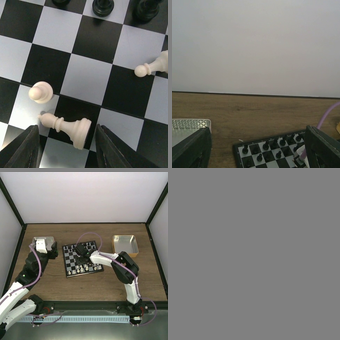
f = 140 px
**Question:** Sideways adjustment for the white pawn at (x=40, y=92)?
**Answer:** 16 mm to the left

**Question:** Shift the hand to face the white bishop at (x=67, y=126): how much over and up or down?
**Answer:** 0 mm to the right; 6 mm up

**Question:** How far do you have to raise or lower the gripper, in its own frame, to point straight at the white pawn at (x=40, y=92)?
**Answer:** 33 mm up

